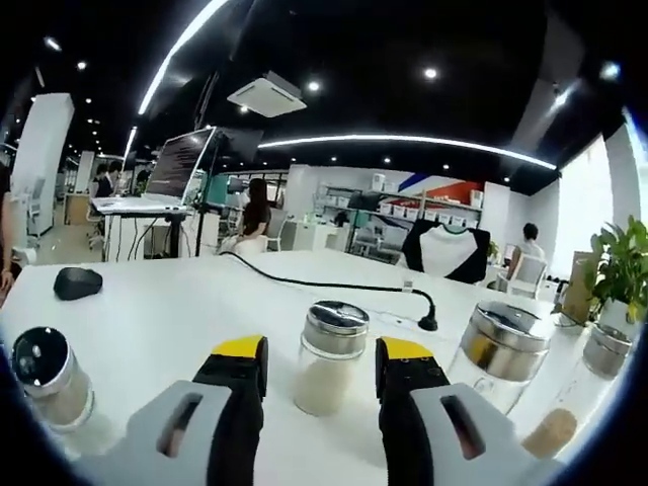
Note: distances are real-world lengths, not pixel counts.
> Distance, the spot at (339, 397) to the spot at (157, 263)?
45.1 centimeters
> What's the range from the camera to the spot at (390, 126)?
351.5 centimeters
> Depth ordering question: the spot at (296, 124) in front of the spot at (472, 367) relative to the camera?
nope
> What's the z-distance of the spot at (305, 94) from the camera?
295.9 centimeters
